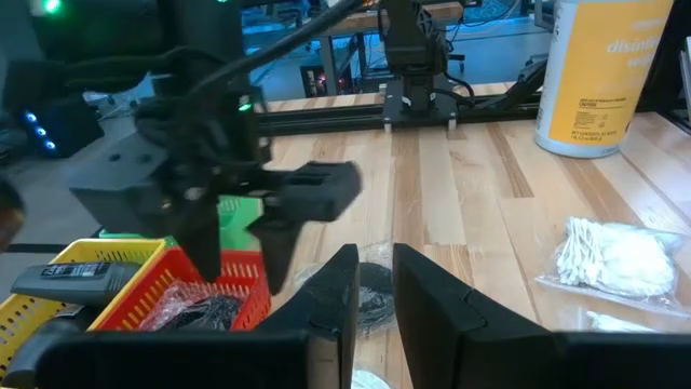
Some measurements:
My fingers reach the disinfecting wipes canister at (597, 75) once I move 28cm to the right, 5cm up and 33cm forward.
